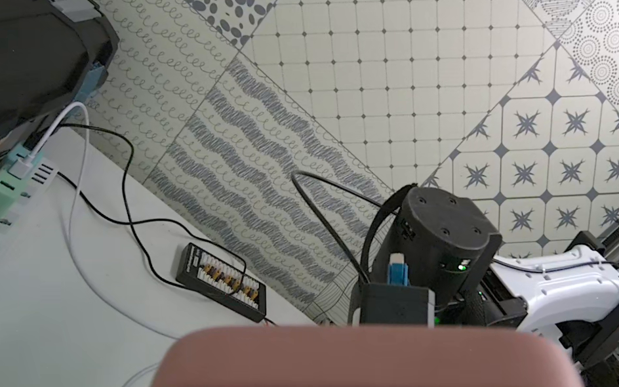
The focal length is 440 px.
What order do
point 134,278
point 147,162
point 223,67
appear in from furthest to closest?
point 147,162
point 223,67
point 134,278

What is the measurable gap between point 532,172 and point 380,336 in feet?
2.454

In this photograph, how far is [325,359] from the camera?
0.069 m

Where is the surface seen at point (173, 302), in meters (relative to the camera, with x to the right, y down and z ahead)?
(-0.173, 0.133, 0.615)

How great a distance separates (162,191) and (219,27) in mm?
280

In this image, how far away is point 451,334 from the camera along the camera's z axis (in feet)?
0.229

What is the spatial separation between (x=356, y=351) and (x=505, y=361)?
23 mm

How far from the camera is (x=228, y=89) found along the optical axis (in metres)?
0.730

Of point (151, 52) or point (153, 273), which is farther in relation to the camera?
point (151, 52)

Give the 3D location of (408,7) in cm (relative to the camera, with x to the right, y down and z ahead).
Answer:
(15.3, -26.6, 65.0)

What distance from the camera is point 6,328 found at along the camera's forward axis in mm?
458

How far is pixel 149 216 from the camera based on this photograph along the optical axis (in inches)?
27.83

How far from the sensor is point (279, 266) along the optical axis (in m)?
0.821

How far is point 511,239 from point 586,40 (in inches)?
13.22

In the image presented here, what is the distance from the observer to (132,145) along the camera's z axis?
2.531ft

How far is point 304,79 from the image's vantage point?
0.706 metres

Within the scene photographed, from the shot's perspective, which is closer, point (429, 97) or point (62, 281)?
point (62, 281)

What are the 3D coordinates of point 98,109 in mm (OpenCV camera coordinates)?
(-337, -130, 770)

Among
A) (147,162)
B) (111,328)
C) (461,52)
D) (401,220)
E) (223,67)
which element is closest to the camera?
(401,220)

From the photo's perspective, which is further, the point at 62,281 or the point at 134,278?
the point at 134,278

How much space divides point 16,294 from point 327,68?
47.3 centimetres

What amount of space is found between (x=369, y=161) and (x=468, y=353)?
2.222 feet

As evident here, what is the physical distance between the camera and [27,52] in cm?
46.4
